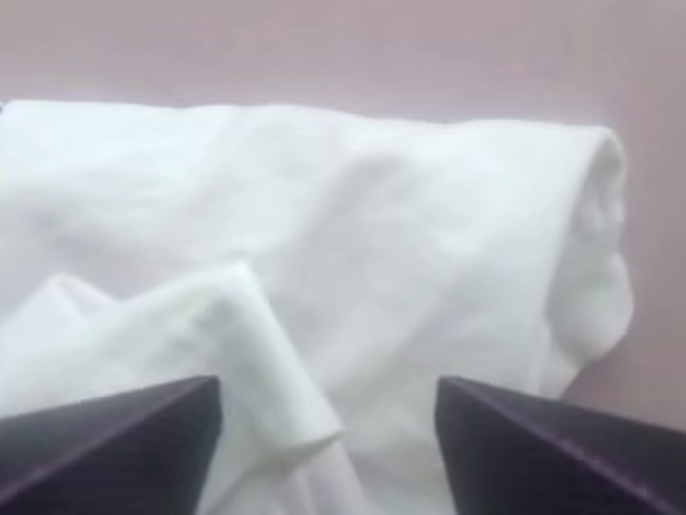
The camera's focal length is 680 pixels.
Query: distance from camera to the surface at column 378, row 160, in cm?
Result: Around 12.7 cm.
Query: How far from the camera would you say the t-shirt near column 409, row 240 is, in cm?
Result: Around 12.5 cm.
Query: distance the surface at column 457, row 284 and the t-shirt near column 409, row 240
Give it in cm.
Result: Around 1.2 cm.
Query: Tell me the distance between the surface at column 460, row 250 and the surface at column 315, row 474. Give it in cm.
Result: Around 5.2 cm.
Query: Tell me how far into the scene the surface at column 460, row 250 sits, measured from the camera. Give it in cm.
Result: Around 12.2 cm.
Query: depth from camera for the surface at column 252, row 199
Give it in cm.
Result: Around 13.4 cm.
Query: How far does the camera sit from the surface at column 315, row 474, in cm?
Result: Around 12.8 cm.
